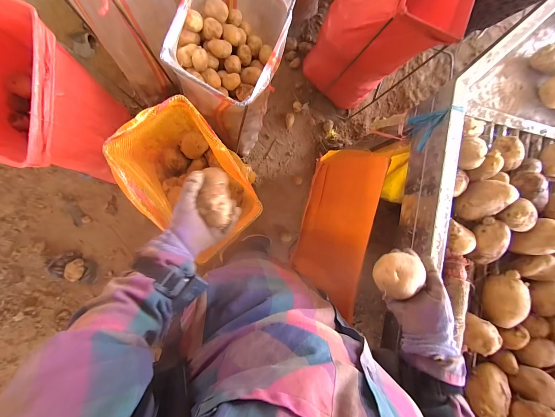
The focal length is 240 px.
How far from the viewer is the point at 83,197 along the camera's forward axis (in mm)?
1036

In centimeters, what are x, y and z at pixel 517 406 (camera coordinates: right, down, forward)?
(42.0, 34.5, 42.3)

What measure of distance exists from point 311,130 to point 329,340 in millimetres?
1024

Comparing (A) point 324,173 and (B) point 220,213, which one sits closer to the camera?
(B) point 220,213

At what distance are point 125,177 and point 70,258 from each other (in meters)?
0.85

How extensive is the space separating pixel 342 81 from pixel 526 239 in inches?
28.18

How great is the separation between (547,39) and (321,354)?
0.75 meters

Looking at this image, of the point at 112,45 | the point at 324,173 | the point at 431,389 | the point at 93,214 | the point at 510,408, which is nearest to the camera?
the point at 431,389

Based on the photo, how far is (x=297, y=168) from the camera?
1.16 meters

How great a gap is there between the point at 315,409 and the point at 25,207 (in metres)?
1.36

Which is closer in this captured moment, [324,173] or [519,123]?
[519,123]

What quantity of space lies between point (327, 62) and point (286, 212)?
0.63 m

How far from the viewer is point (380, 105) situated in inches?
46.60

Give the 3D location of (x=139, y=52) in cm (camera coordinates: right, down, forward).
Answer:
(-39.2, -44.3, 68.7)

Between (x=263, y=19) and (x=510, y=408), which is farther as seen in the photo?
(x=263, y=19)

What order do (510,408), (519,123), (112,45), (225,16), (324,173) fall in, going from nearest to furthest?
(510,408) → (519,123) → (225,16) → (112,45) → (324,173)

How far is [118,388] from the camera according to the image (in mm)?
181

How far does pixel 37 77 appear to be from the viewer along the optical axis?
0.47m

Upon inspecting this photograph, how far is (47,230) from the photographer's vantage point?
40.75 inches

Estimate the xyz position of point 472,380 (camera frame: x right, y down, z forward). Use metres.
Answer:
(0.356, 0.313, 0.441)

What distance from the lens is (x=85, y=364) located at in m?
0.21

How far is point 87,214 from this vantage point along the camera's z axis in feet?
3.42

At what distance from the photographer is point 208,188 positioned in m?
0.39
